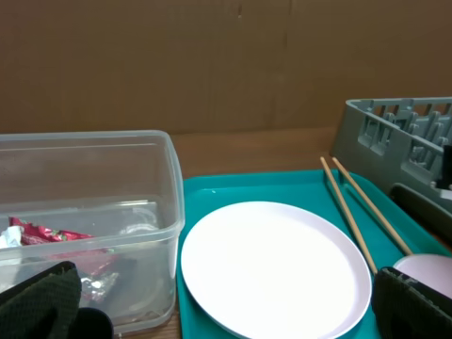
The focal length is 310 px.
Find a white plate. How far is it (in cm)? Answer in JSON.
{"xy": [276, 272], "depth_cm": 31.3}
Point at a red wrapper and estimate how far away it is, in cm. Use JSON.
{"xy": [37, 234], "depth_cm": 27.8}
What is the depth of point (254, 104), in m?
0.634
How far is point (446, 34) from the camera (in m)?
0.678
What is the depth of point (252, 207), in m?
0.378
